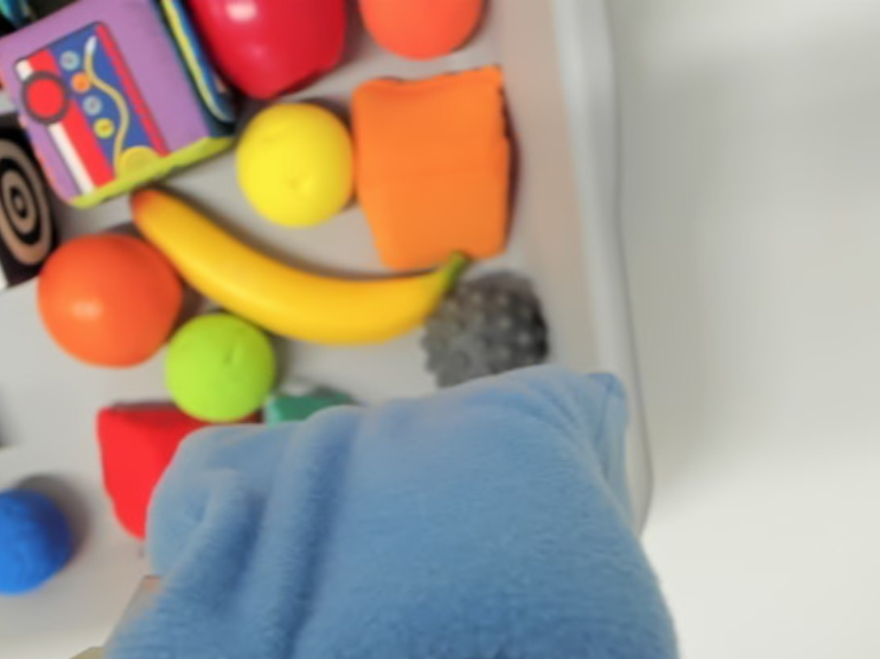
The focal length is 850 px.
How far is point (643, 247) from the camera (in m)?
0.482
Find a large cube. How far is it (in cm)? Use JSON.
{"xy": [121, 100], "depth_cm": 37.6}
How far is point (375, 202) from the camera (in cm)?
42.1
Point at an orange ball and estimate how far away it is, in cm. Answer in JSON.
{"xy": [111, 292], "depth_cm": 41.7}
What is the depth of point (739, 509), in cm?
52.9
